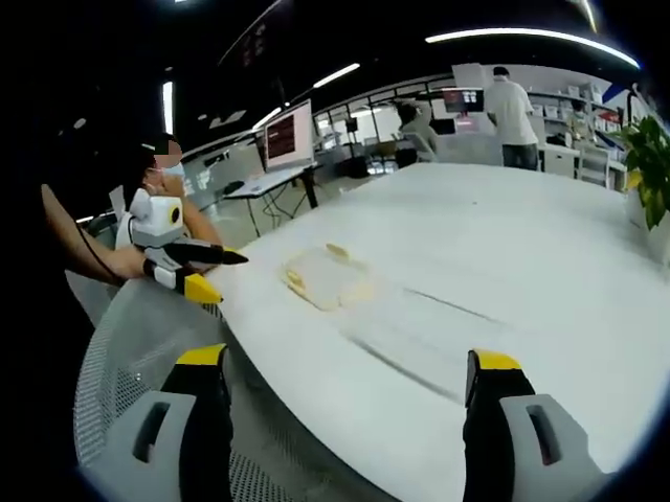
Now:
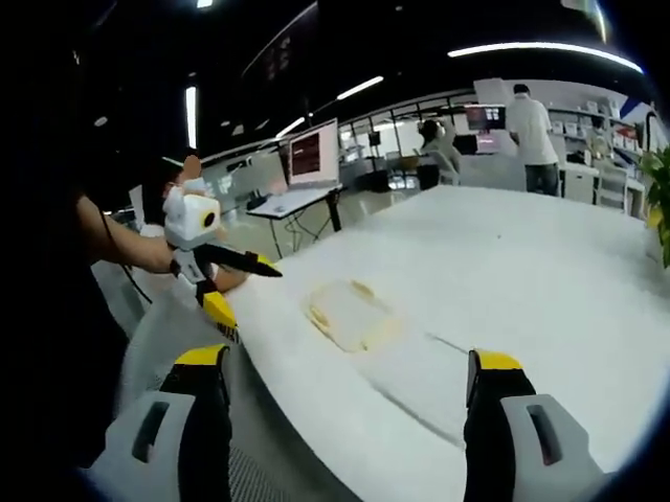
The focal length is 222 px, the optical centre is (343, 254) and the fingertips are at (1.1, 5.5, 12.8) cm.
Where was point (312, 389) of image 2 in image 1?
[289, 349]
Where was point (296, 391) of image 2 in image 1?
[274, 353]
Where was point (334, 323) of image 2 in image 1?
[310, 285]
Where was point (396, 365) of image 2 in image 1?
[373, 319]
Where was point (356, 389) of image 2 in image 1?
[333, 345]
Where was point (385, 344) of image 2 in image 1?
[362, 301]
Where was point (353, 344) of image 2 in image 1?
[329, 303]
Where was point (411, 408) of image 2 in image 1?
[391, 359]
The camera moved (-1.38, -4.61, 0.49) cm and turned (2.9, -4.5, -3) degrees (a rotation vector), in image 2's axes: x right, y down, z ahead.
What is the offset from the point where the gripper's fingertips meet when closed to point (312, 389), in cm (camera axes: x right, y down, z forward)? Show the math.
In image 1: (289, 349)
Lens distortion: too large to triangulate
Depth ~ 24.8 cm
Right of the camera ~ -4.0 cm
Down from the camera ~ 17.5 cm
From the fingertips = (right, down, depth) - fingertips = (-4.0, 17.5, 24.8) - (1.1, 5.5, 12.8) = (-5.1, 12.0, 12.0) cm
Between the fingers? no
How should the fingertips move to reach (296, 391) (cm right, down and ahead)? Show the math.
In image 1: (274, 353)
Lens distortion: too large to triangulate
Depth ~ 24.7 cm
Right of the camera ~ -6.1 cm
Down from the camera ~ 18.0 cm
From the fingertips = (right, down, depth) - fingertips = (-6.1, 18.0, 24.7) - (1.1, 5.5, 12.8) = (-7.2, 12.5, 11.9) cm
Between the fingers? no
